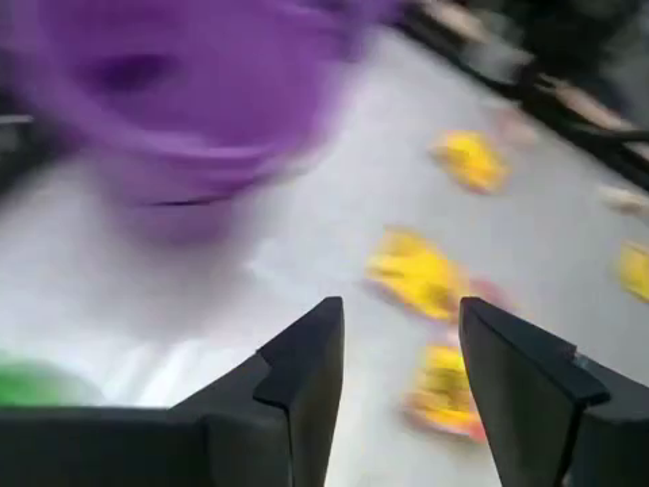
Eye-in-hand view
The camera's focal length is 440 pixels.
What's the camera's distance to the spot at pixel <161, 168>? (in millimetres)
218 millimetres
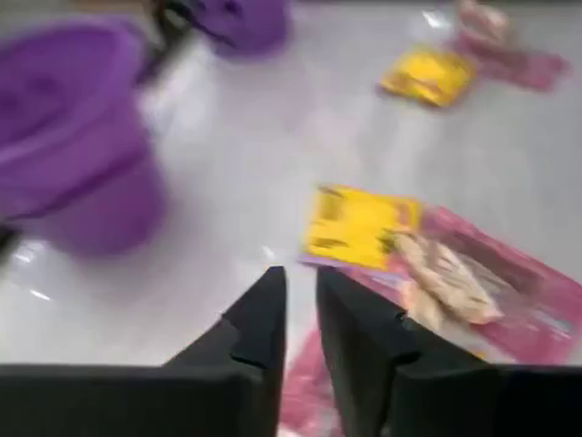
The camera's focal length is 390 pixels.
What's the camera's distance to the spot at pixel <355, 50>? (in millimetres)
455 millimetres
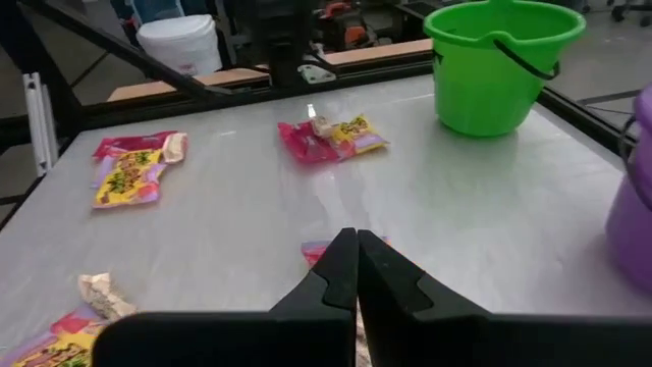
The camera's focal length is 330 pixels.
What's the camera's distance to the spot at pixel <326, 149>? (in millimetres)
434 millimetres
